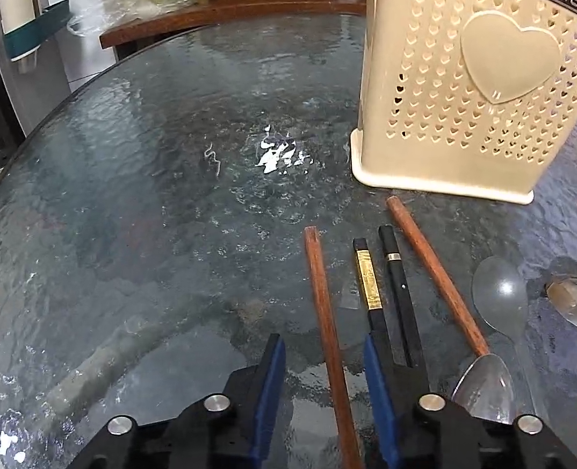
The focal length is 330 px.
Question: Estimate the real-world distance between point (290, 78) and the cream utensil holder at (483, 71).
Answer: 22 cm

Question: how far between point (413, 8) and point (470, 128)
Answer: 8 cm

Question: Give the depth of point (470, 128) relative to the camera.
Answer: 16 cm

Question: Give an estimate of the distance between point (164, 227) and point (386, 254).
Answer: 13 cm

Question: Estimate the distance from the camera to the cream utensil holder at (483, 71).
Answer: 13 cm

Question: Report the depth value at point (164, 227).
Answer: 19 cm

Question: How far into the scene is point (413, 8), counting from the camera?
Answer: 11 cm

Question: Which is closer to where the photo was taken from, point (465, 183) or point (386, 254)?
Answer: Point (386, 254)

